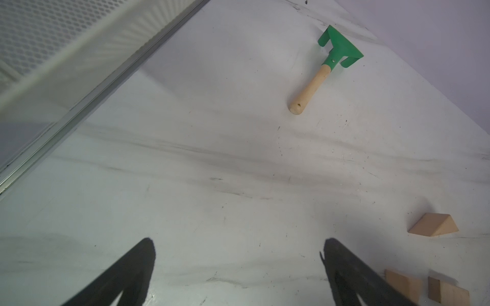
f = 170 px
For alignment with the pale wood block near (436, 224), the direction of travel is right.
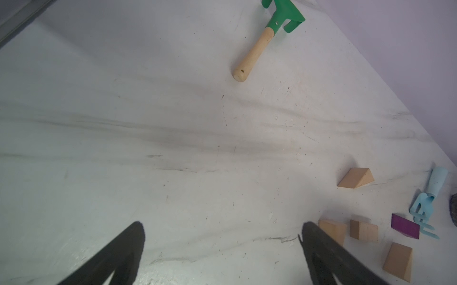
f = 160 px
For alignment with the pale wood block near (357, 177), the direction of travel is right.
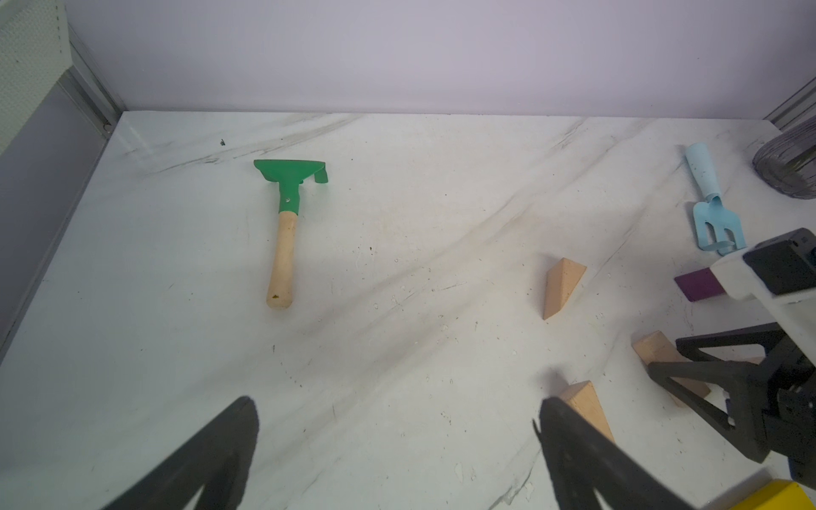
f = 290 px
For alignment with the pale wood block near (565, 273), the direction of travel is right.
